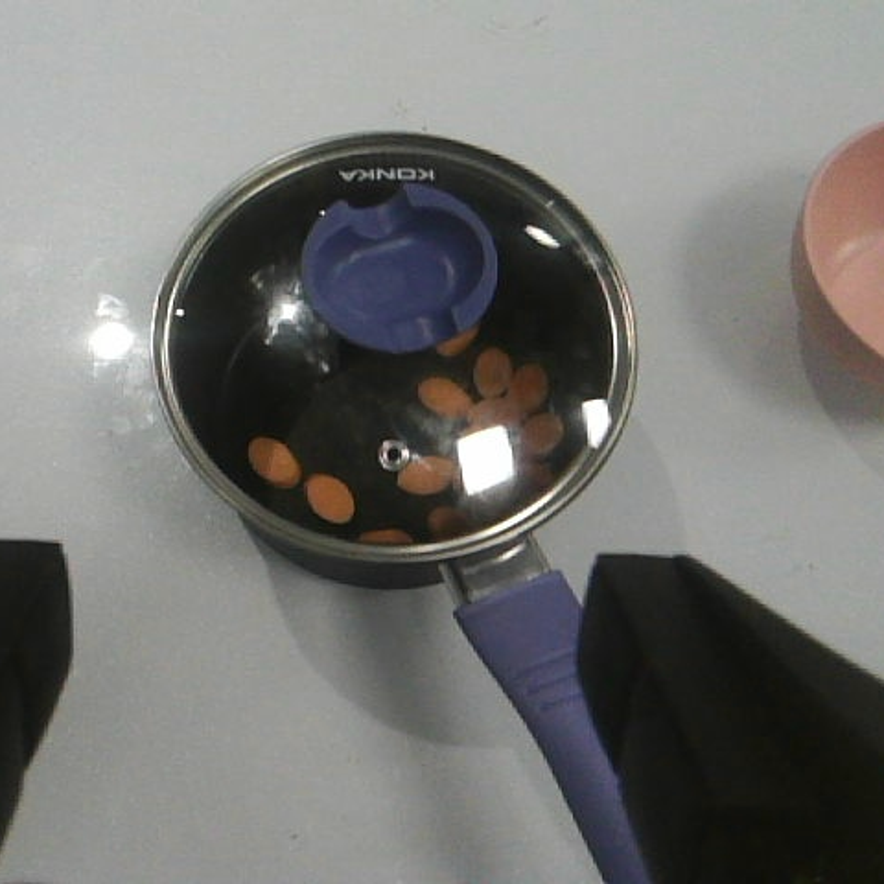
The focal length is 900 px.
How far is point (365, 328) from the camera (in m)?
0.275
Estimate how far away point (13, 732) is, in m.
0.089
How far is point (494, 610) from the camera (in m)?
0.298
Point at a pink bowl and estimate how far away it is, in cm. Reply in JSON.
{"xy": [853, 225], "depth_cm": 41.1}
